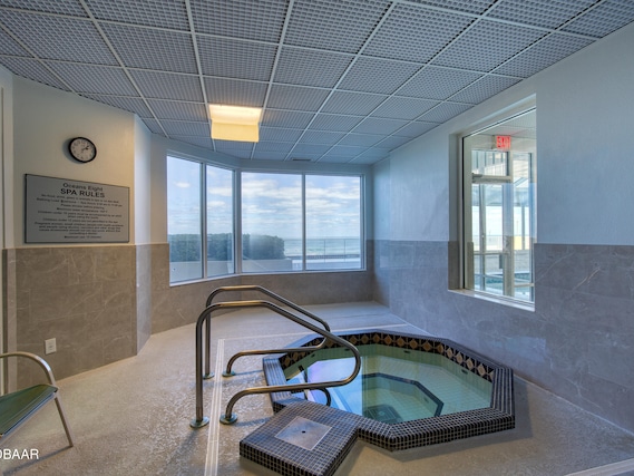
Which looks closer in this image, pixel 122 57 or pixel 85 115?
pixel 122 57

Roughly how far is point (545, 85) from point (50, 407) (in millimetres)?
4675

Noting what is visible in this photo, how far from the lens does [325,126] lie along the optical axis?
3.89 meters

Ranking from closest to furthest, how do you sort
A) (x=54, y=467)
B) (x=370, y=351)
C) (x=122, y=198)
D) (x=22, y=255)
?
(x=54, y=467) → (x=22, y=255) → (x=122, y=198) → (x=370, y=351)

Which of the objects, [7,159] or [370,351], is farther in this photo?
[370,351]

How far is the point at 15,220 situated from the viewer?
249 centimetres

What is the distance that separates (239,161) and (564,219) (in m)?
4.57

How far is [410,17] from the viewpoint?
77.4 inches

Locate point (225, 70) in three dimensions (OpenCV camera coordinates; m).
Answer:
(-0.74, -1.35, 2.50)

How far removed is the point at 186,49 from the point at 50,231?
78.3 inches

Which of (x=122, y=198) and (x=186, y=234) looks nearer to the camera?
(x=122, y=198)

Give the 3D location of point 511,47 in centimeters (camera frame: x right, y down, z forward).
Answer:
(140, -138, 231)

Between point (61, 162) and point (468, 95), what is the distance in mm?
3888

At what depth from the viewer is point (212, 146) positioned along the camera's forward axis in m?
4.69

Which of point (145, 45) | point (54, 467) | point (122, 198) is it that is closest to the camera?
point (54, 467)

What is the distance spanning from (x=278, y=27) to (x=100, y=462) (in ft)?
9.28

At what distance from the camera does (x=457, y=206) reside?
3.90 m

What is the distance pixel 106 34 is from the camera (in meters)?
2.00

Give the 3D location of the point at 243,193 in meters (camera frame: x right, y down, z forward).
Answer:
(-1.32, -0.80, 5.54)

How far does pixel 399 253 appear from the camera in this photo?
4.98m

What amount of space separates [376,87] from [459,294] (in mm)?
2445

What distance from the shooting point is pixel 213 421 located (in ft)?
7.00

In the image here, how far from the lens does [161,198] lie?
13.6 ft
